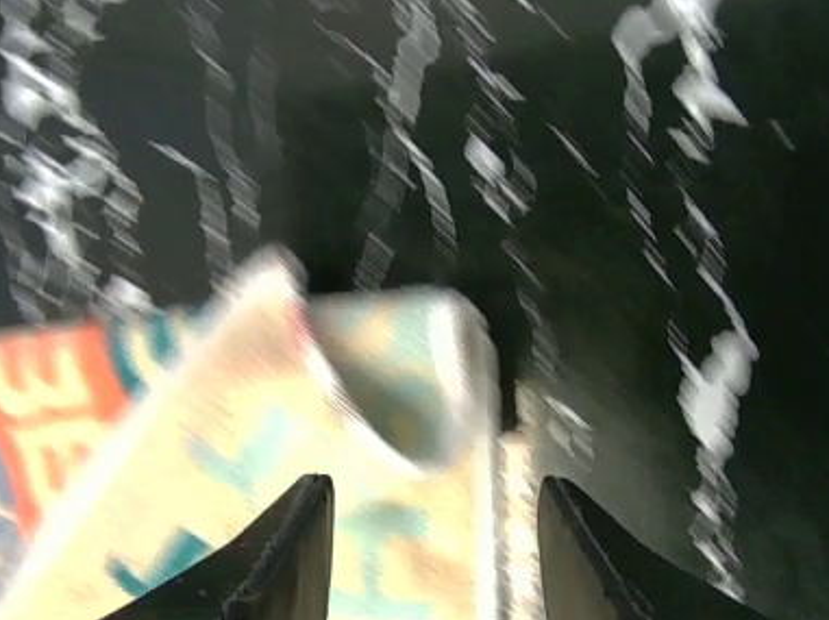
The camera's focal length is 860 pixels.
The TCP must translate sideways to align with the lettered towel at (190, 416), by 7.6 centimetres left.
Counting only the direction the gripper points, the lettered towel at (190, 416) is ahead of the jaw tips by 8.1 centimetres.
